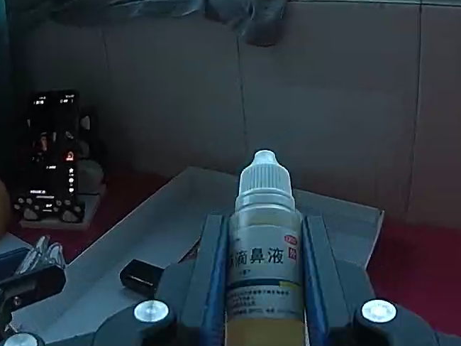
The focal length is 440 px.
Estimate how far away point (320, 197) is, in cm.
47.1
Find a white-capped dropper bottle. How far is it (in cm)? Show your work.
Location: (265, 260)
Edges: (229, 254), (301, 254)
Size in pixels = 301 − 229 = 72 px
Real size ≈ 1.8 cm
Distance from the camera = focal length × real size ÷ size in pixels = 440 × 1.8 ÷ 72 = 11.0 cm
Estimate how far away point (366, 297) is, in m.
0.082
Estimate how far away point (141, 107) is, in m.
0.565
